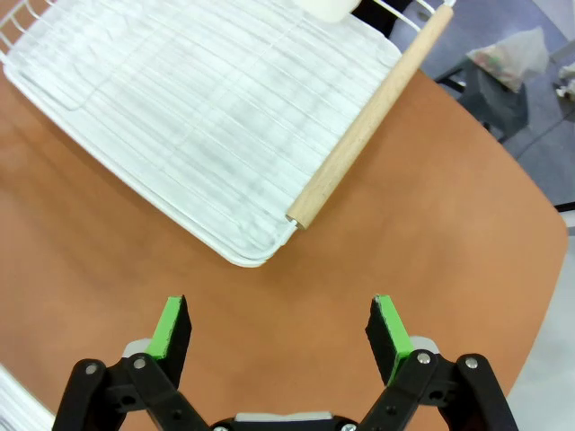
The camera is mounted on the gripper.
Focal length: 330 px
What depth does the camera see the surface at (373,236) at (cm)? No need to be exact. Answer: approx. 33 centimeters
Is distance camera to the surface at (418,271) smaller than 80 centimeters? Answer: yep
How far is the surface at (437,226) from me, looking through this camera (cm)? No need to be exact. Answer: approx. 35 centimeters
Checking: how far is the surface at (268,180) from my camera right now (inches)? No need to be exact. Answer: approx. 12 inches
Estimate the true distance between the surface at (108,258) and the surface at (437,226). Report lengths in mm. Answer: approx. 356 millimeters
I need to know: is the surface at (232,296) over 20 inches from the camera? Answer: nope
